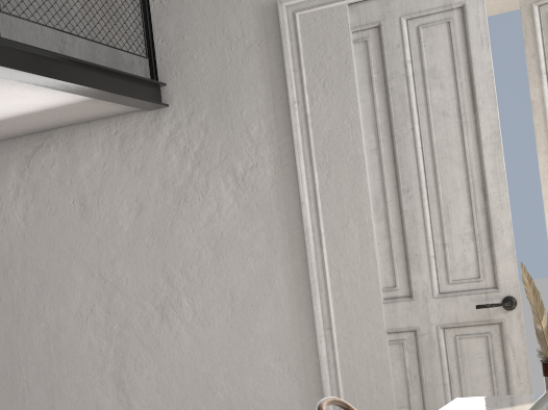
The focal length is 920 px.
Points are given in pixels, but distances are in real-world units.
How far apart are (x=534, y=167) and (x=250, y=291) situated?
4153 centimetres

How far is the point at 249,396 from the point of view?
5675 millimetres

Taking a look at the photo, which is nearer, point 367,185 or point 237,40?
point 367,185

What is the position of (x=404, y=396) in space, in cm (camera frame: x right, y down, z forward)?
(76, 112, 530)

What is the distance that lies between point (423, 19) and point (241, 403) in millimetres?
2549

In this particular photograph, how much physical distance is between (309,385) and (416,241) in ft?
3.56

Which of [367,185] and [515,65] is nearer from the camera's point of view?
[367,185]

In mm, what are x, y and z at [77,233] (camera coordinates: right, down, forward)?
(-1327, 195, 6253)

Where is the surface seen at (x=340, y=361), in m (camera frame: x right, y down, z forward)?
(0.39, 0.93, 5.43)

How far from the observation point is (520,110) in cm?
4486

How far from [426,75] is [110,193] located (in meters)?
2.22

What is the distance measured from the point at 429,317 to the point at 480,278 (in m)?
0.37

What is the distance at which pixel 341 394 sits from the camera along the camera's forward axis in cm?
541

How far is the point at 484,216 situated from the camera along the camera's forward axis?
16.9 feet

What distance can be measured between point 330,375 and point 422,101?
169 centimetres

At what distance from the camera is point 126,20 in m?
5.73

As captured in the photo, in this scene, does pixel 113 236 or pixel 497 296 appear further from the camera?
pixel 113 236

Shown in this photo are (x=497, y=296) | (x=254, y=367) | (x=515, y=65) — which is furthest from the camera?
(x=515, y=65)

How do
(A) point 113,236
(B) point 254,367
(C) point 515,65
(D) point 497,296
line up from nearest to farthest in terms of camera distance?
1. (D) point 497,296
2. (B) point 254,367
3. (A) point 113,236
4. (C) point 515,65

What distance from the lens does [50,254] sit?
6343 mm

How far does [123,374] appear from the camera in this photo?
19.9 feet

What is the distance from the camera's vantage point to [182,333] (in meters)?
5.89

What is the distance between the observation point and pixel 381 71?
542cm
